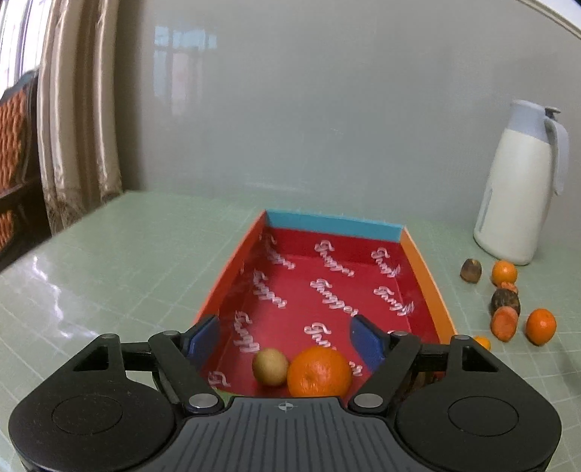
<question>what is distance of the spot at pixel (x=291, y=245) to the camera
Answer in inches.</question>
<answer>13.4</answer>
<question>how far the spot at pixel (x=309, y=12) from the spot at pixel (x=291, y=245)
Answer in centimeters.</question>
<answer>43.1</answer>
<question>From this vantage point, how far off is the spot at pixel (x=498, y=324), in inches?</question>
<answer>8.8</answer>
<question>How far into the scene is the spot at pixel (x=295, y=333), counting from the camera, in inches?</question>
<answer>9.1</answer>
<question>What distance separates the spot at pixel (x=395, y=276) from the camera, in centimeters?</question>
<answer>31.8</answer>
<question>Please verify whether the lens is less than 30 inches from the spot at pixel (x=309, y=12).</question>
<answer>yes</answer>
